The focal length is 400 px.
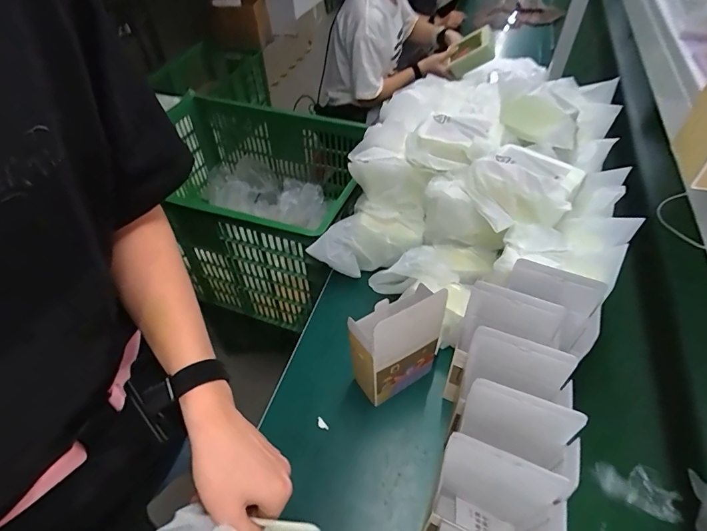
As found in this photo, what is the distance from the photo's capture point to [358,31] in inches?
46.56

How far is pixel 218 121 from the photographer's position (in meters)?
1.341

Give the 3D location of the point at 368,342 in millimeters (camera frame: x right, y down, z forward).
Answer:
(20, 104, 543)

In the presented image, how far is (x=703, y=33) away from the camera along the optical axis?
0.470 m

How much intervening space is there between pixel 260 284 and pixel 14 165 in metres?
0.847

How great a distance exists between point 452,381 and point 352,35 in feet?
3.515

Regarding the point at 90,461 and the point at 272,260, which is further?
the point at 272,260

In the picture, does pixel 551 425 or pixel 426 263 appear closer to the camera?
pixel 551 425

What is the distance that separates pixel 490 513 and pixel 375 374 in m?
0.239

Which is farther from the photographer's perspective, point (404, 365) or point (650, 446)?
point (650, 446)

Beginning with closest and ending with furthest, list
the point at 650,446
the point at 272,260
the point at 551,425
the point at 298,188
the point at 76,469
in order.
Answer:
1. the point at 76,469
2. the point at 551,425
3. the point at 650,446
4. the point at 272,260
5. the point at 298,188

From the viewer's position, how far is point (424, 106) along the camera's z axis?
2.702 feet

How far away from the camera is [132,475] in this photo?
0.446 metres

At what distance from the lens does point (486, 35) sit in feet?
4.070

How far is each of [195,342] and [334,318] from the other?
40.7 centimetres

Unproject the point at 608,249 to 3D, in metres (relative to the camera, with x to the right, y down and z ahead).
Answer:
(0.356, -0.022, 0.564)

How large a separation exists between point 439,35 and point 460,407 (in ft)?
4.487

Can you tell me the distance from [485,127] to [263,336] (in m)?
0.819

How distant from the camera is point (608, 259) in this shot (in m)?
0.557

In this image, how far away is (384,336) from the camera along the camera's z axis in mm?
532

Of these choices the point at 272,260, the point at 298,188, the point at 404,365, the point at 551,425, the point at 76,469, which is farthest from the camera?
the point at 298,188

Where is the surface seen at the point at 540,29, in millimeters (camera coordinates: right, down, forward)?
(779, -984, 1684)

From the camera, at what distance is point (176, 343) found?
37.8cm
